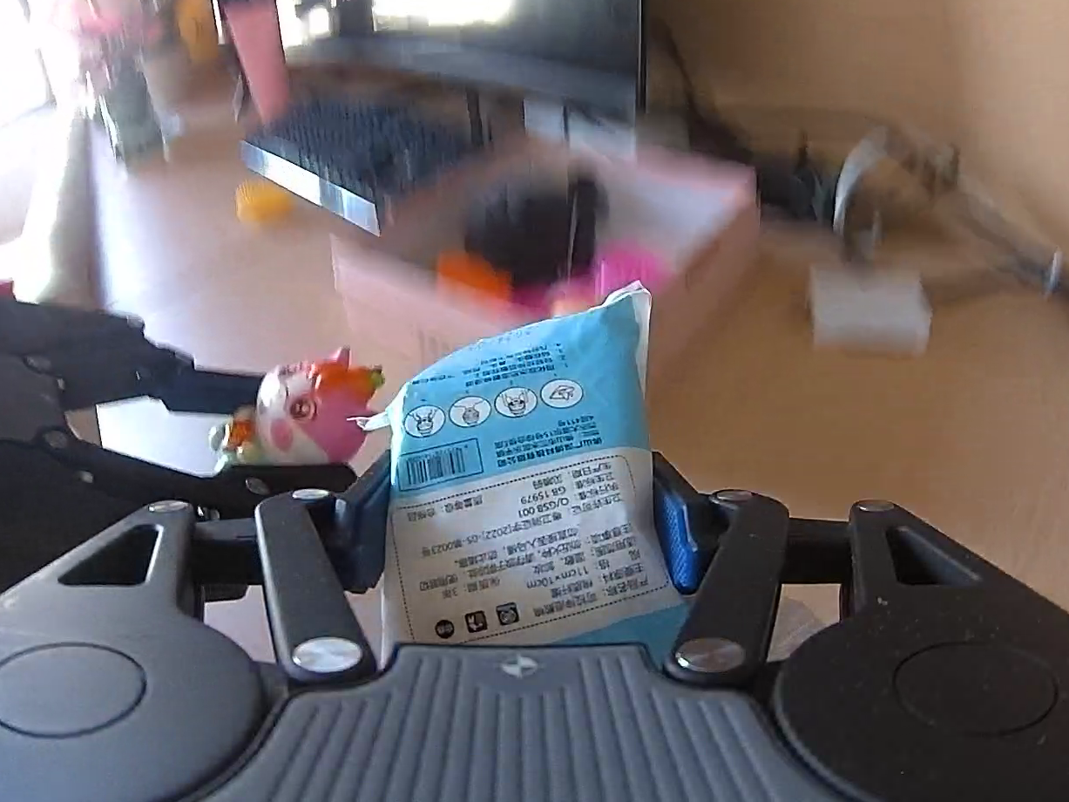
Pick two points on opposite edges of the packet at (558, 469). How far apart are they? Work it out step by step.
Real span: about 4.9 cm
Endpoints: (391, 464), (651, 473)
Apparent span = sqrt((651 - 391)^2 + (473 - 464)^2) = 260 px
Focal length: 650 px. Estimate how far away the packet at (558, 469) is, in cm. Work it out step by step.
Depth = focal length * real span / apparent span = 650 * 4.9 / 260 = 12.3 cm
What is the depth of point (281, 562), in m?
0.07
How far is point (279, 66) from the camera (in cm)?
82.5
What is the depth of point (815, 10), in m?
0.42
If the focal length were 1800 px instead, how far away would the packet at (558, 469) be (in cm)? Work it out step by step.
Depth = focal length * real span / apparent span = 1800 * 4.9 / 260 = 33.9 cm
